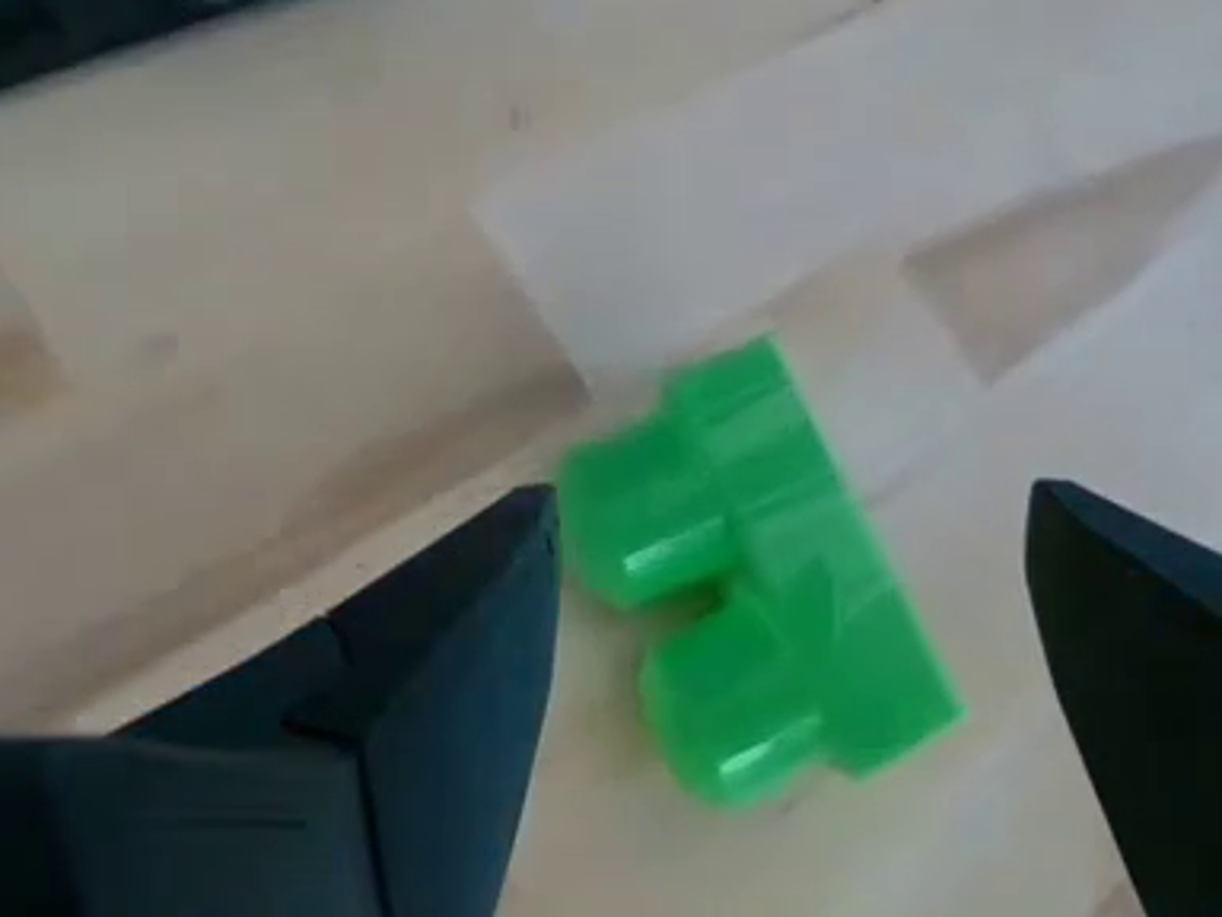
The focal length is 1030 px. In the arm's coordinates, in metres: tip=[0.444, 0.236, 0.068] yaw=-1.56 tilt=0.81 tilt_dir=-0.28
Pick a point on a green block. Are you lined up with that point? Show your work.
Green block: pixel (711, 507)
Going straight down, the gripper lands at: (672, 608)
Error right in the picture ≈ 0.003 m
Error up in the picture ≈ 0.013 m
Picture right, in the arm's axes = (cos(yaw), sin(yaw)) = (cos(-1.56), sin(-1.56)) = (0.011, -1.000)
Picture up, in the arm's axes = (-sin(yaw), cos(yaw)) = (1.000, 0.011)
Move = error right · picture right + error up · picture up = 0.003 · (0.011, -1.000) + 0.013 · (1.000, 0.011) = (0.013, -0.003) m
New position = tip + move = (0.444, 0.236) + (0.013, -0.003) = (0.457, 0.233) m
Length of the move = √(0.013² + (-0.003)²) = 0.013 m
Lined up (within 0.02 m)? 0.013 < 0.02, so yes
